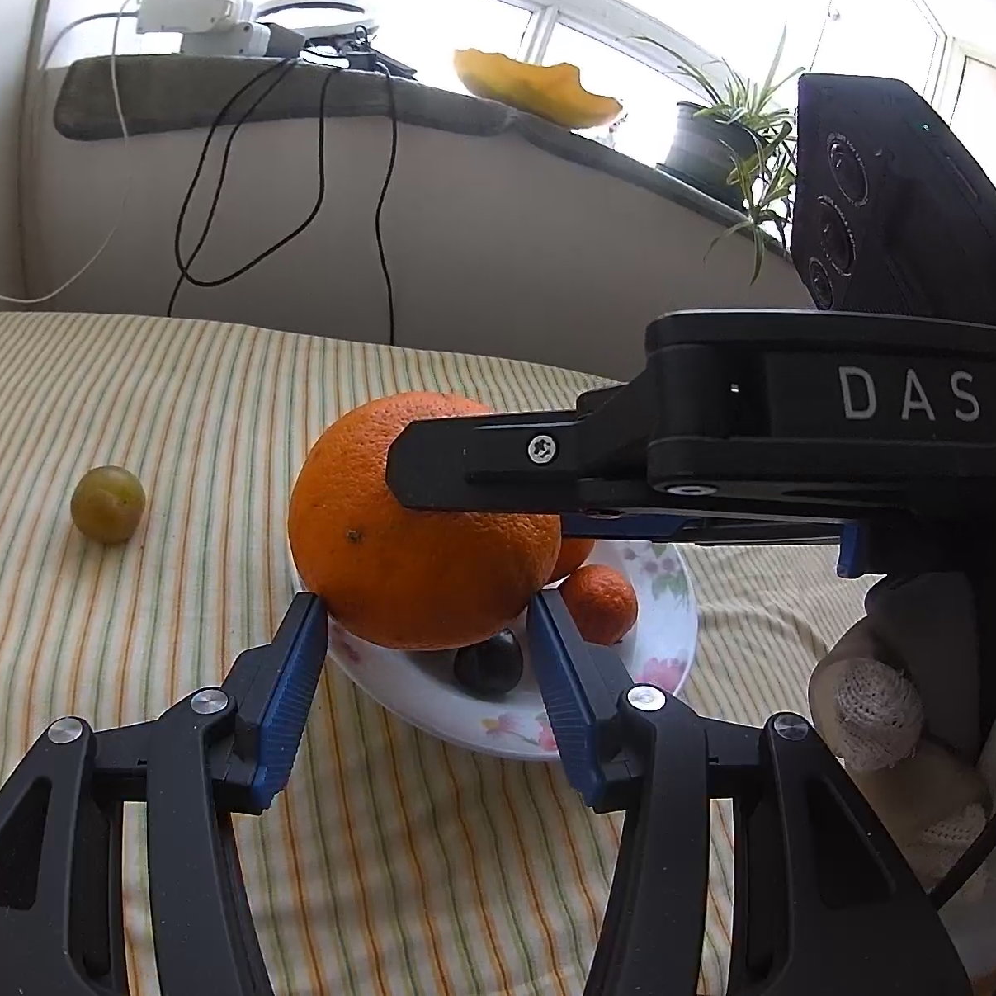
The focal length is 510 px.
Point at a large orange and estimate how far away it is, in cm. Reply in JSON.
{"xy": [407, 580], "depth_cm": 11.0}
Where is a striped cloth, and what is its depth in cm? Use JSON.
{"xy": [412, 863], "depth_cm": 12.4}
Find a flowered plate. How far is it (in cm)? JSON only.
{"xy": [417, 685], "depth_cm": 15.5}
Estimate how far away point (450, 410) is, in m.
0.13
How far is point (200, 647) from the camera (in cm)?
16.4
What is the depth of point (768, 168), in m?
0.36
